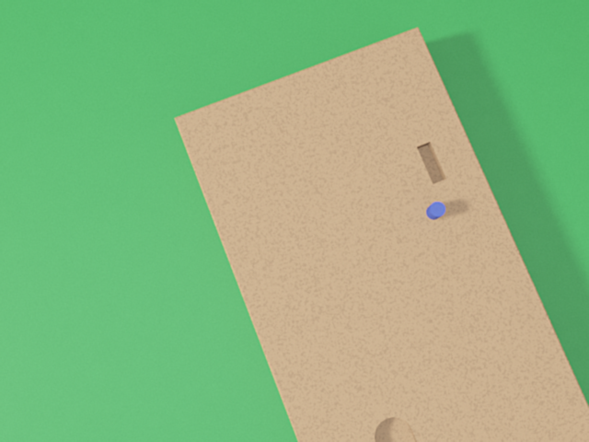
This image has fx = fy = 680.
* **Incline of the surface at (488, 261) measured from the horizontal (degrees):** 0
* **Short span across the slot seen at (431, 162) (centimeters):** 0.6
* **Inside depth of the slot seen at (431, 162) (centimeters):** 0.5
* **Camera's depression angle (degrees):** 81
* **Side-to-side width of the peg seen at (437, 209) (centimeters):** 0.6
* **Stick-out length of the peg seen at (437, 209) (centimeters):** 0.8
